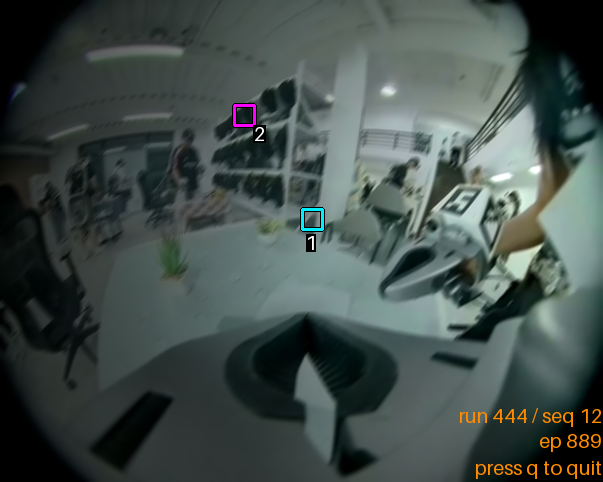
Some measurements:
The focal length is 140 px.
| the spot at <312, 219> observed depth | 2.0 metres. |
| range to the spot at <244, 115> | 1.2 metres. |
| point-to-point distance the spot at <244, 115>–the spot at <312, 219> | 1.6 metres. |
